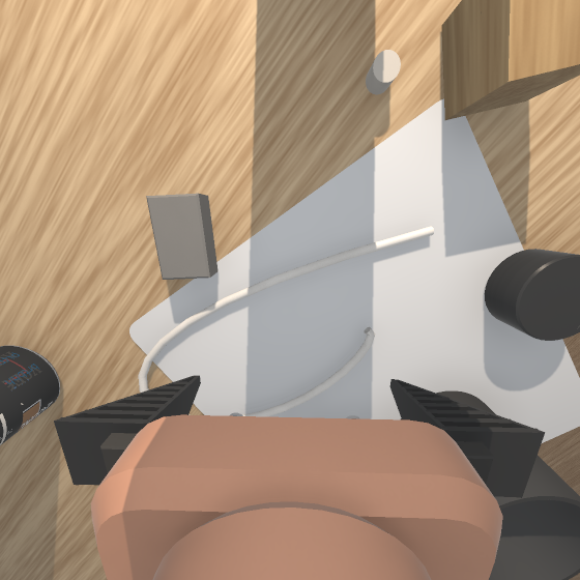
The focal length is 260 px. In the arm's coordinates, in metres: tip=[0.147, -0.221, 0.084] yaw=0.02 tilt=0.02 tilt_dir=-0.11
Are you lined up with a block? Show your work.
Block: at (183, 235)
Where the gripper would land: (293, 316)
Gap right in the picture ≈ -0.073 m
Gap up in the picture ≈ 0.065 m
Picture right, in the arm's axes = (cos(yaw), sin(yaw)) = (cos(0.02), sin(0.02)) = (1.000, 0.020)
Picture up, in the arm's axes = (-sin(yaw), cos(yaw)) = (-0.020, 1.000)
Move = gap right × picture right + gap up × picture up = -0.073 × (1.000, 0.020) + 0.065 × (-0.020, 1.000) = (-0.074, 0.064) m
Target = tip + move = (0.147, -0.221) + (-0.074, 0.064) = (0.073, -0.157) m
Distance to move = √((-0.074)² + 0.064²) = 0.098 m
Lined up (within 0.02 m)? 0.098 ≥ 0.02, so no
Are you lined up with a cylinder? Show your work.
Cylinder: at (537, 293)
Where the gripper would land: (293, 316)
Gap right in the picture ≈ 0.159 m
Gap up in the picture ≈ 0.031 m
Picture right, in the arm's axes = (cos(yaw), sin(yaw)) = (cos(0.02), sin(0.02)) = (1.000, 0.020)
Picture up, in the arm's axes = (-sin(yaw), cos(yaw)) = (-0.020, 1.000)
Move = gap right × picture right + gap up × picture up = 0.159 × (1.000, 0.020) + 0.031 × (-0.020, 1.000) = (0.158, 0.034) m
Target = tip + move = (0.147, -0.221) + (0.158, 0.034) = (0.305, -0.187) m
Distance to move = √(0.158² + 0.034²) = 0.162 m
Lined up (within 0.02 m)? 0.162 ≥ 0.02, so no
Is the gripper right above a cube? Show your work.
Cube: at (508, 52)
Where the gripper would land: (293, 316)
Gap right in the picture ≈ 0.095 m
Gap up in the picture ≈ 0.150 m
Picture right, in the arm's axes = (cos(yaw), sin(yaw)) = (cos(0.02), sin(0.02)) = (1.000, 0.020)
Picture up, in the arm's axes = (-sin(yaw), cos(yaw)) = (-0.020, 1.000)
Move = gap right × picture right + gap up × picture up = 0.095 × (1.000, 0.020) + 0.150 × (-0.020, 1.000) = (0.092, 0.152) m
Target = tip + move = (0.147, -0.221) + (0.092, 0.152) = (0.239, -0.069) m
Distance to move = √(0.092² + 0.152²) = 0.178 m
Lined up (within 0.02 m)? 0.178 ≥ 0.02, so no
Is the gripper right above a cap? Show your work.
Cap: at (382, 71)
Where the gripper would land: (293, 316)
Gap right in the picture ≈ 0.049 m
Gap up in the picture ≈ 0.158 m
Picture right, in the arm's axes = (cos(yaw), sin(yaw)) = (cos(0.02), sin(0.02)) = (1.000, 0.020)
Picture up, in the arm's axes = (-sin(yaw), cos(yaw)) = (-0.020, 1.000)
Move = gap right × picture right + gap up × picture up = 0.049 × (1.000, 0.020) + 0.158 × (-0.020, 1.000) = (0.046, 0.159) m
Target = tip + move = (0.147, -0.221) + (0.046, 0.159) = (0.193, -0.062) m
Distance to move = √(0.046² + 0.159²) = 0.166 m
Lined up (within 0.02 m)? 0.166 ≥ 0.02, so no
